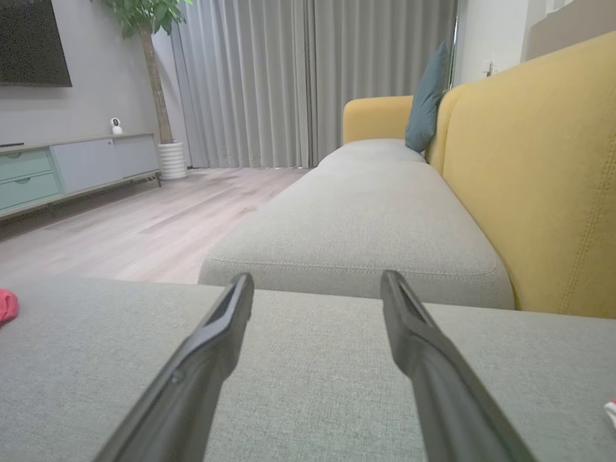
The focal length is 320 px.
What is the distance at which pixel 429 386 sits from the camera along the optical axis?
68mm

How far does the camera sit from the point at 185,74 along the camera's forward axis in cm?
378.2

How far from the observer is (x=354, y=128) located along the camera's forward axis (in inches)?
109.14

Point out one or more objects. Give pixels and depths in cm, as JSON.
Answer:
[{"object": "yellow backrest", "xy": [574, 160], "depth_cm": 39.2}]

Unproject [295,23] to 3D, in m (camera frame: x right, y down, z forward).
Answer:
(-0.128, -2.118, 3.375)

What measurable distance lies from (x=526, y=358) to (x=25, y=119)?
3.06 meters

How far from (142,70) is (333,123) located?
2.02 m

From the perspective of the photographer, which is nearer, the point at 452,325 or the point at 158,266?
the point at 452,325

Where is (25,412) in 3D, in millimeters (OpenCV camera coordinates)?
(-207, 132, 214)

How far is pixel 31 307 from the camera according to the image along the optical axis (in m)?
0.38

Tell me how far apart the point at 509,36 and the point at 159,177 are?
3.06m

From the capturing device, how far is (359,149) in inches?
73.96

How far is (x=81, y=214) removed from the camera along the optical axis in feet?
7.44

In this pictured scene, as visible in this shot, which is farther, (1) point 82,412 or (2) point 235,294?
(1) point 82,412

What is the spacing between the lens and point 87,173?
2.33 meters

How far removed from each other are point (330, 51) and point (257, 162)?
4.702ft

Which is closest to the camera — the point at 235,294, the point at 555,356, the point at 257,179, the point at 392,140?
the point at 235,294

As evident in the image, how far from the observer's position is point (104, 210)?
2.38m
